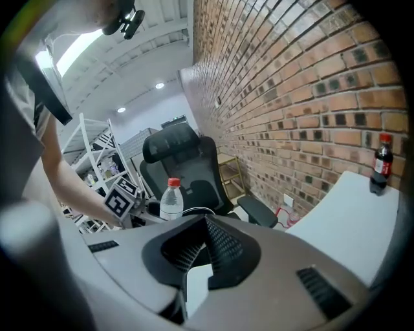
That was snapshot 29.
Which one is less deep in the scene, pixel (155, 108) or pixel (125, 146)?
pixel (125, 146)
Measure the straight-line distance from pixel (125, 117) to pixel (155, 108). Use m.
1.62
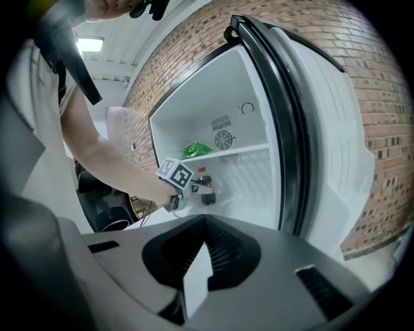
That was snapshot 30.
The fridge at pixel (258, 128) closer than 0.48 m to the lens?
yes
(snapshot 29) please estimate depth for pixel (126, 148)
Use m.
2.39
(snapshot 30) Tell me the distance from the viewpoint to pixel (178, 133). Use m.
0.43
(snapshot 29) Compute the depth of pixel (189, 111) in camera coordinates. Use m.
4.28
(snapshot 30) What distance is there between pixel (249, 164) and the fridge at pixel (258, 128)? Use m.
0.13
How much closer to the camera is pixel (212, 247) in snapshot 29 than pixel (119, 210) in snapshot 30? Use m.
0.57
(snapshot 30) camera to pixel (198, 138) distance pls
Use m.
0.47
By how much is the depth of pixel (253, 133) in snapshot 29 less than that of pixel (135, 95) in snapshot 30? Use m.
0.32
